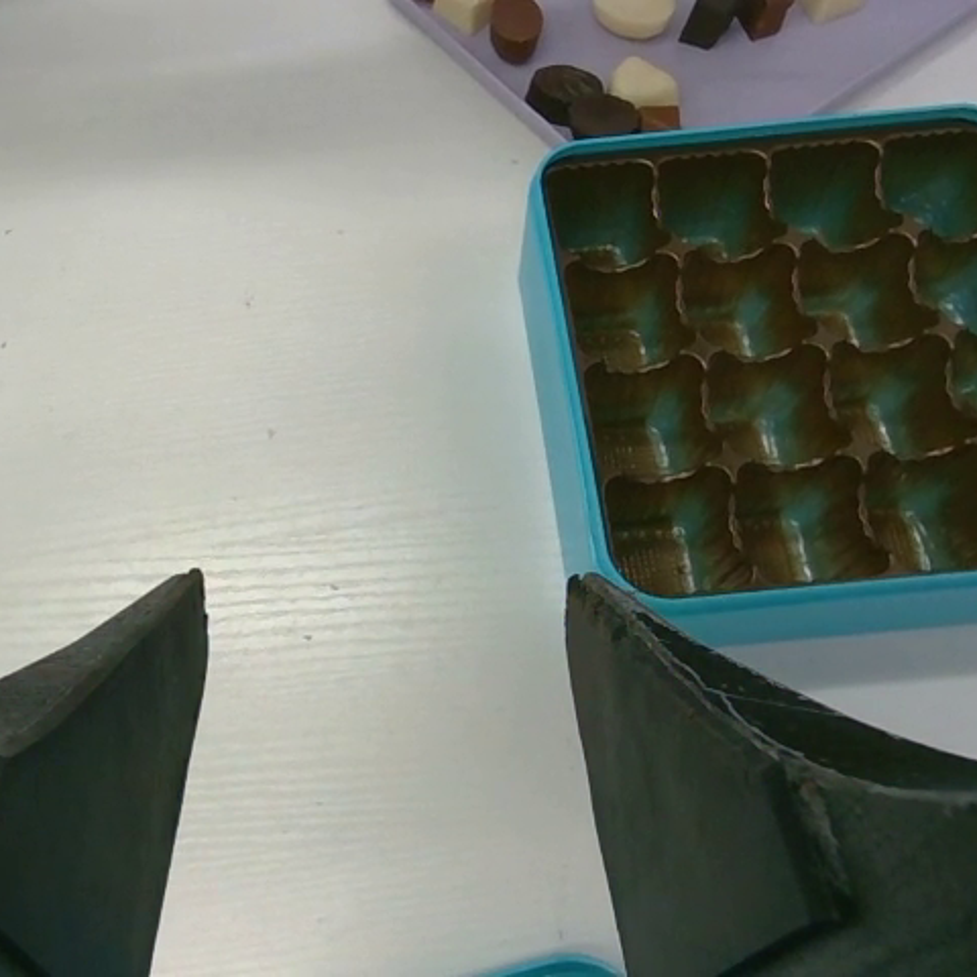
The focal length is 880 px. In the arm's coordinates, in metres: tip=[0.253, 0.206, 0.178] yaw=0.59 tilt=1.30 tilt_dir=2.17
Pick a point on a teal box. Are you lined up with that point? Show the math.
Teal box: pixel (861, 452)
Spot straight below the gripper: (403, 734)
Offset right in the picture ≈ 0.151 m
Offset up in the picture ≈ 0.082 m
Picture right, in the arm's axes = (cos(yaw), sin(yaw)) = (cos(0.59), sin(0.59)) = (0.831, 0.556)
Picture up, in the arm's axes = (-sin(yaw), cos(yaw)) = (-0.556, 0.831)
Move = offset right × picture right + offset up × picture up = 0.151 × (0.831, 0.556) + 0.082 × (-0.556, 0.831) = (0.080, 0.152) m
Goal = tip + move = (0.253, 0.206) + (0.080, 0.152) = (0.333, 0.358) m
Length of the move = √(0.080² + 0.152²) = 0.172 m
Lined up (within 0.02 m)? 0.172 ≥ 0.02, so no
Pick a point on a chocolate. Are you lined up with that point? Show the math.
Chocolate: pixel (560, 82)
Spot straight below the gripper: (403, 734)
Offset right in the picture ≈ 0.071 m
Offset up in the picture ≈ 0.284 m
Picture right, in the arm's axes = (cos(yaw), sin(yaw)) = (cos(0.59), sin(0.59)) = (0.831, 0.556)
Picture up, in the arm's axes = (-sin(yaw), cos(yaw)) = (-0.556, 0.831)
Move = offset right × picture right + offset up × picture up = 0.071 × (0.831, 0.556) + 0.284 × (-0.556, 0.831) = (-0.099, 0.275) m
Goal = tip + move = (0.253, 0.206) + (-0.099, 0.275) = (0.154, 0.481) m
Length of the move = √((-0.099)² + 0.275²) = 0.292 m
Lined up (within 0.02 m)? 0.292 ≥ 0.02, so no
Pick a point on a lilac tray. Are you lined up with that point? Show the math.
Lilac tray: pixel (788, 76)
Spot straight below the gripper: (403, 734)
Offset right in the picture ≈ 0.181 m
Offset up in the picture ≈ 0.299 m
Picture right, in the arm's axes = (cos(yaw), sin(yaw)) = (cos(0.59), sin(0.59)) = (0.831, 0.556)
Picture up, in the arm's axes = (-sin(yaw), cos(yaw)) = (-0.556, 0.831)
Move = offset right × picture right + offset up × picture up = 0.181 × (0.831, 0.556) + 0.299 × (-0.556, 0.831) = (-0.016, 0.349) m
Goal = tip + move = (0.253, 0.206) + (-0.016, 0.349) = (0.237, 0.555) m
Length of the move = √((-0.016)² + 0.349²) = 0.349 m
Lined up (within 0.02 m)? 0.349 ≥ 0.02, so no
